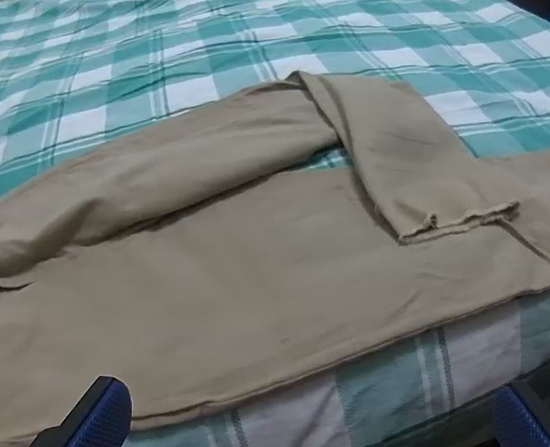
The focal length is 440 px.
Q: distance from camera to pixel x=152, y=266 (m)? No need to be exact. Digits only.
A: 0.39
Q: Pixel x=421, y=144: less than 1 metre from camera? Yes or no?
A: Yes
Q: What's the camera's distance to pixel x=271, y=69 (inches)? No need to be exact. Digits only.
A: 26
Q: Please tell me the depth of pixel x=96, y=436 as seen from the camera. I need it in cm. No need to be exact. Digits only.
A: 9
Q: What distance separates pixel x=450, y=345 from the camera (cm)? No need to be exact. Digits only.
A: 31
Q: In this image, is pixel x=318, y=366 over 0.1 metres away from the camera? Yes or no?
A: Yes
